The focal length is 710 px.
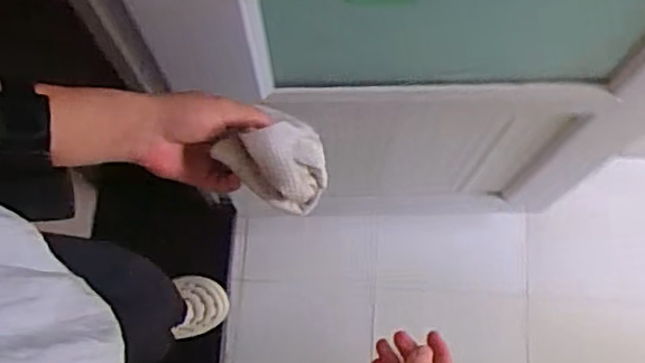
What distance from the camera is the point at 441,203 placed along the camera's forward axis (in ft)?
4.658

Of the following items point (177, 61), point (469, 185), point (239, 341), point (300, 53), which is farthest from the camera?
point (239, 341)

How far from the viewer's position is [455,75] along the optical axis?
795 mm

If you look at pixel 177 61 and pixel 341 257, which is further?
pixel 341 257

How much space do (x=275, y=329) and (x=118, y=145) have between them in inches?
37.45

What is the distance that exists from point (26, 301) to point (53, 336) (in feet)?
0.075

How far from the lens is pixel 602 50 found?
0.739 meters

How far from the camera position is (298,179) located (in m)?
0.561

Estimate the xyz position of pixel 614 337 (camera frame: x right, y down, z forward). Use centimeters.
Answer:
(61.8, 33.2, 148.6)

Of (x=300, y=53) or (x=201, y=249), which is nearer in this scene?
(x=300, y=53)

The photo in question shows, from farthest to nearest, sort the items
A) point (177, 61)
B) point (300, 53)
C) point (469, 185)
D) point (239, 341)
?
point (239, 341)
point (469, 185)
point (300, 53)
point (177, 61)

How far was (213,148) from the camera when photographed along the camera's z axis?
0.560 m

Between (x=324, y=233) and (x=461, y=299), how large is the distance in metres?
0.315

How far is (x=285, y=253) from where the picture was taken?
1.455 metres

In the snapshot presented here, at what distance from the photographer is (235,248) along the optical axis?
1.449 metres

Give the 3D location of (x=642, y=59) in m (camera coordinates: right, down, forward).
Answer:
(0.346, -0.132, 0.759)

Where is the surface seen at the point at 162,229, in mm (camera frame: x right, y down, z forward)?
(-323, 96, 1431)

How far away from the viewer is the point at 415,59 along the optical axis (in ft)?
2.528

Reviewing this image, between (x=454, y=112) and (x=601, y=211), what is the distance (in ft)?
2.270

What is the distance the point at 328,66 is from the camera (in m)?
0.778

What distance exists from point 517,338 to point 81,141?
3.807ft

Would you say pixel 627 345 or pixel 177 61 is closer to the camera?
pixel 177 61

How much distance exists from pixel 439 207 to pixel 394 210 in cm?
9.1
